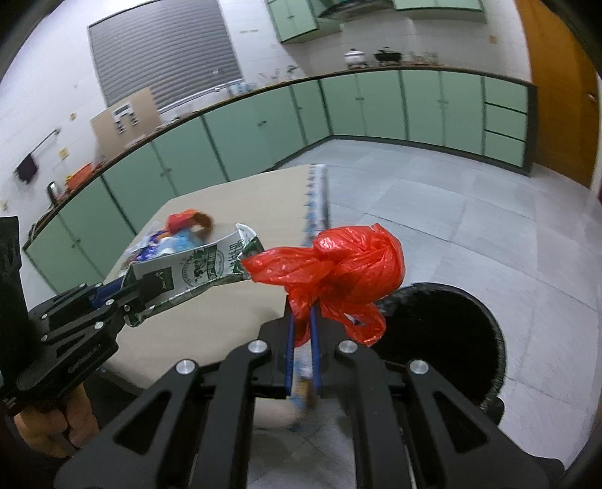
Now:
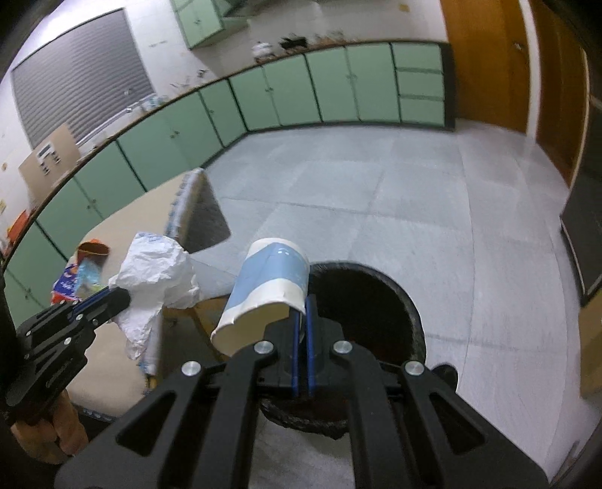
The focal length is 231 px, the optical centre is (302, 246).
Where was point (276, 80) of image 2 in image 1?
[368, 91]
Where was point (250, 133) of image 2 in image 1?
[334, 137]
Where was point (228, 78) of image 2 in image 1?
[319, 79]
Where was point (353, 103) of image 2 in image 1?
[441, 128]
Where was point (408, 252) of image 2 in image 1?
[482, 287]
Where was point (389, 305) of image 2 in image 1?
[479, 332]
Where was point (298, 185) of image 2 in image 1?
[385, 200]
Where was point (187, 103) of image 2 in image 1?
[278, 95]
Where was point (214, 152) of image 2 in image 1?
[297, 149]
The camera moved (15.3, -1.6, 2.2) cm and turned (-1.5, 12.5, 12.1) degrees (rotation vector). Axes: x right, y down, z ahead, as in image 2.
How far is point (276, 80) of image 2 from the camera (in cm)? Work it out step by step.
Match in image 1: (368, 91)
Lens distortion: too large to triangulate
Depth ≈ 172.2 cm
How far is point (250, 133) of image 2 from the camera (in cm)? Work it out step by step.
Match in image 1: (334, 137)
Lens distortion: too large to triangulate
Depth ≈ 236.3 cm
